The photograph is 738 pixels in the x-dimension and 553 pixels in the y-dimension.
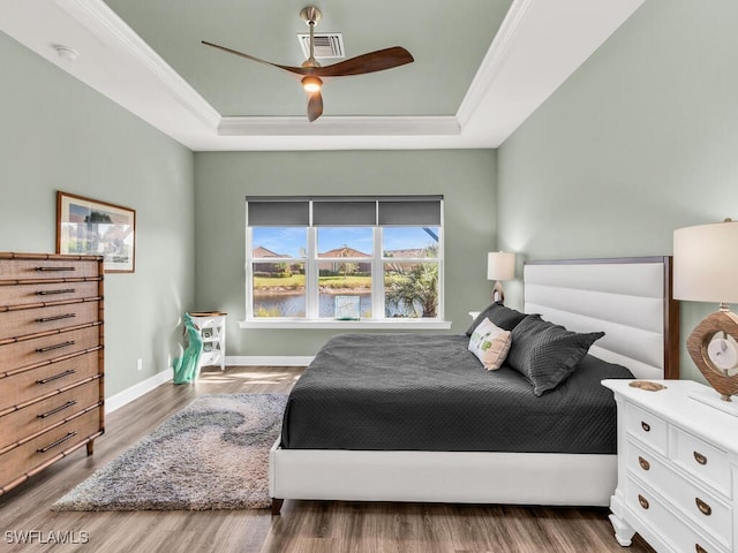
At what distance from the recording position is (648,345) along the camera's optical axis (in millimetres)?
2174

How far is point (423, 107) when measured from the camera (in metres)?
4.18

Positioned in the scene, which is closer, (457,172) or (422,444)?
(422,444)

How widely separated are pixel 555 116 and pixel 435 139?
1500 mm

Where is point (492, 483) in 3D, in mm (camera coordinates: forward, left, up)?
(2062, -609, -1017)

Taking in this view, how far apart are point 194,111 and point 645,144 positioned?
3659mm

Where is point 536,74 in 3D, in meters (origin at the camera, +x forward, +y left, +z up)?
(3.11, -1.24, 1.50)

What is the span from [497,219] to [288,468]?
388cm

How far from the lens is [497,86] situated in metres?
3.33

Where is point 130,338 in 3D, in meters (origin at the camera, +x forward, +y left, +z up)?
(3.93, 2.23, -0.58)

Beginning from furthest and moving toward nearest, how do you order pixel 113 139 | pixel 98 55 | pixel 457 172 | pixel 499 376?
pixel 457 172, pixel 113 139, pixel 98 55, pixel 499 376

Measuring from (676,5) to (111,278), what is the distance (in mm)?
4267

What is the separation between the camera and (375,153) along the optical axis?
507cm

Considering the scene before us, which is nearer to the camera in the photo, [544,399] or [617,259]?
[544,399]

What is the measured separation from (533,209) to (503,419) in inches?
95.6

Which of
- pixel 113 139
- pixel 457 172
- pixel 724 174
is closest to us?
pixel 724 174

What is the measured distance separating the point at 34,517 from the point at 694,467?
2.94 metres

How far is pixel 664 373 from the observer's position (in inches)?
82.4

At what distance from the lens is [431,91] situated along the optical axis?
3809 mm

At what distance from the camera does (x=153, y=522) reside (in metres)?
2.07

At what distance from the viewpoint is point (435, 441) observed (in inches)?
81.7

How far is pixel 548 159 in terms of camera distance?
3.54 m

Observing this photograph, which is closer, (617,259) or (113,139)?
(617,259)
